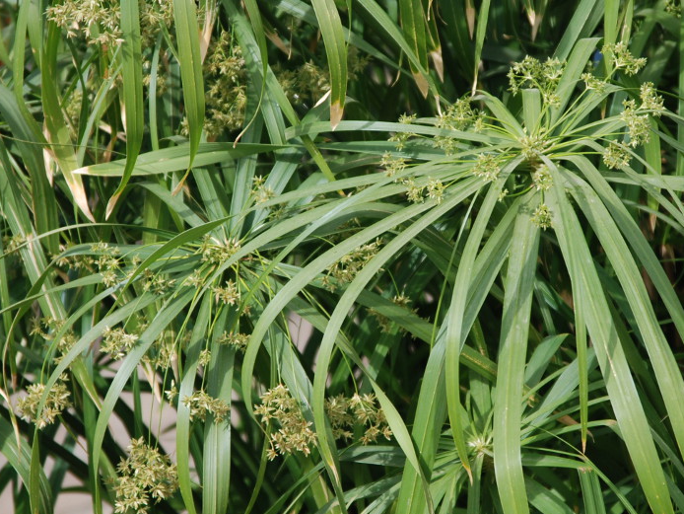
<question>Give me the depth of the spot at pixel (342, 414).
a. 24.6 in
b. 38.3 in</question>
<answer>a</answer>
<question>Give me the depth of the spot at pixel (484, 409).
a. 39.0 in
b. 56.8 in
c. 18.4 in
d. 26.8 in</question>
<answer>d</answer>
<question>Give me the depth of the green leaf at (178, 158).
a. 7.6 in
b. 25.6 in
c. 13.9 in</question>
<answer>b</answer>
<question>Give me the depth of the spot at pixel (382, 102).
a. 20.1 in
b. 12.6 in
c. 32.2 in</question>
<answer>c</answer>
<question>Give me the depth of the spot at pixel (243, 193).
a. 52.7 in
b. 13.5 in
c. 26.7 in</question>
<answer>c</answer>
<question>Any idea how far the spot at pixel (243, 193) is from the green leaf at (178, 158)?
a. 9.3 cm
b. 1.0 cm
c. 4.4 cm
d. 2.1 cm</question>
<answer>c</answer>
